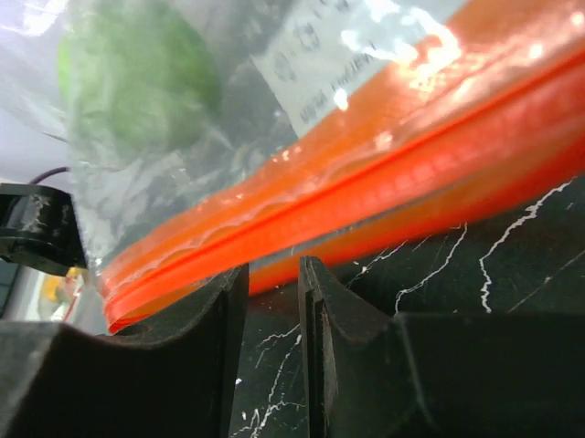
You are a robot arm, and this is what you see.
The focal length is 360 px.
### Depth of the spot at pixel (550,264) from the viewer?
9.0 centimeters

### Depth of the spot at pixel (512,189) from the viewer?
10.5 centimeters

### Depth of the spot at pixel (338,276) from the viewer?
15.1 centimeters

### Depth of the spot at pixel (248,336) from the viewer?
19.5 centimeters

